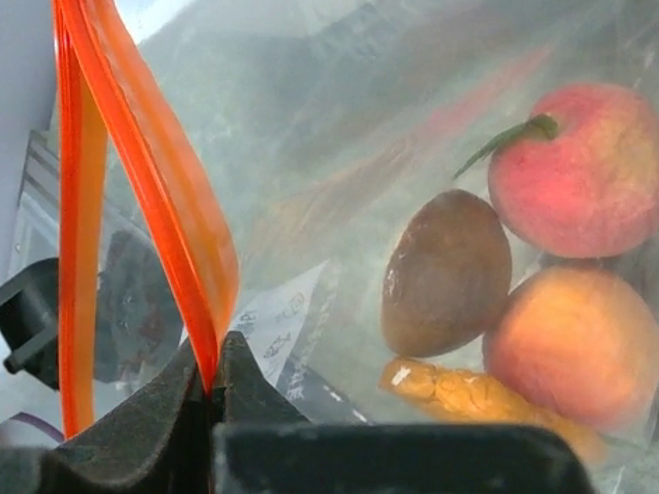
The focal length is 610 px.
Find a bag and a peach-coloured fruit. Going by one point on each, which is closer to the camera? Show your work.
Bag: pixel (429, 87), depth ≈ 34.9 cm
Peach-coloured fruit: pixel (574, 347), depth ≈ 24.7 cm
Compare the depths: 24.7 < 34.9
Closer to the camera: peach-coloured fruit
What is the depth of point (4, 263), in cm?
74.0
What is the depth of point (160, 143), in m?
0.118
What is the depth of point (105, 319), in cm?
44.5
